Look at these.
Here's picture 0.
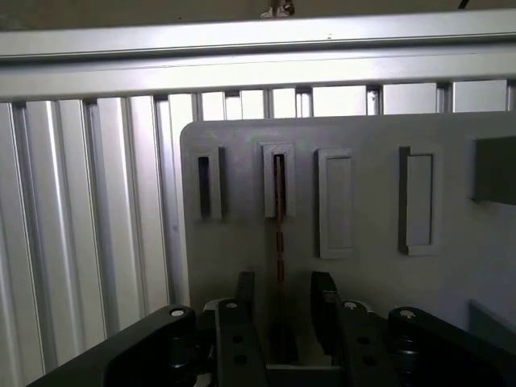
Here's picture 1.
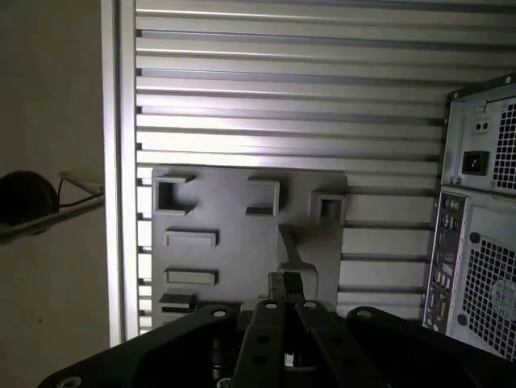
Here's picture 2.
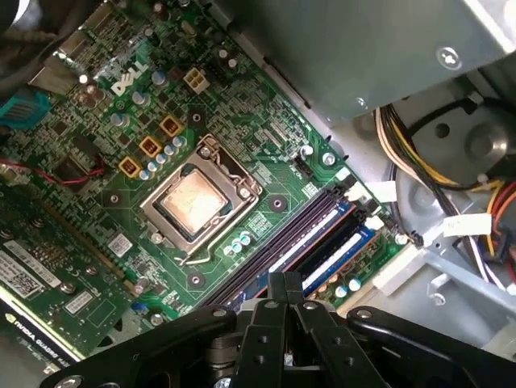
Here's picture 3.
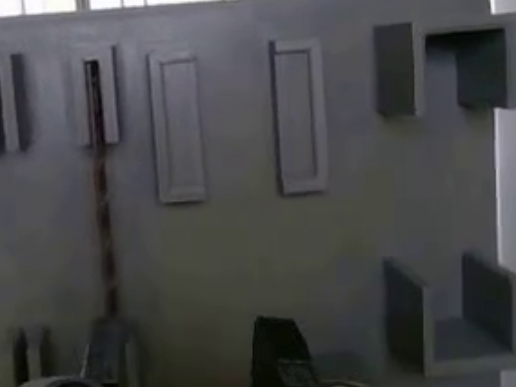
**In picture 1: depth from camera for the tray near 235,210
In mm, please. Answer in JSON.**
{"answer_mm": 357}

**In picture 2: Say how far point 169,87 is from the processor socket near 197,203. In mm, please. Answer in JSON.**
{"answer_mm": 75}

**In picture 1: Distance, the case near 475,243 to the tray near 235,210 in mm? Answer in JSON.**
{"answer_mm": 239}

